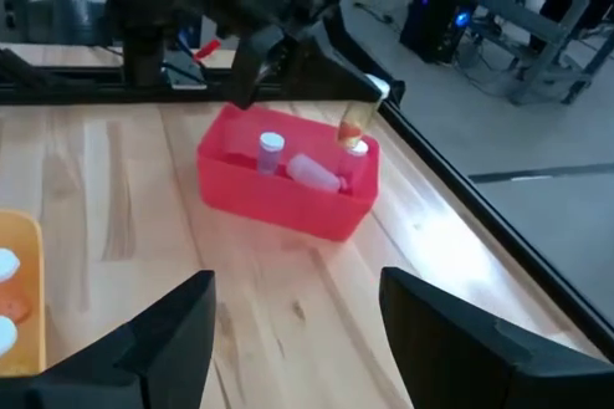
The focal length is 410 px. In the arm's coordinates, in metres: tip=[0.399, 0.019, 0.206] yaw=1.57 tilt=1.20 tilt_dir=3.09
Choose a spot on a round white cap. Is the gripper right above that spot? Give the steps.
Round white cap: pixel (272, 141)
Where the gripper would land: below the picture
Error right in the picture ≈ 0.013 m
Error up in the picture ≈ 0.313 m
Picture right, in the arm's axes = (cos(yaw), sin(yaw)) = (cos(1.57), sin(1.57)) = (0.001, 1.000)
Picture up, in the arm's axes = (-sin(yaw), cos(yaw)) = (-1.000, 0.001)
Move = error right × picture right + error up × picture up = 0.013 × (0.001, 1.000) + 0.313 × (-1.000, 0.001) = (-0.313, 0.013) m
Goal = tip + move = (0.399, 0.019) + (-0.313, 0.013) = (0.086, 0.032) m
Length of the move = √((-0.313)² + 0.013²) = 0.313 m
Lined up (within 0.02 m)? 0.313 ≥ 0.02, so no
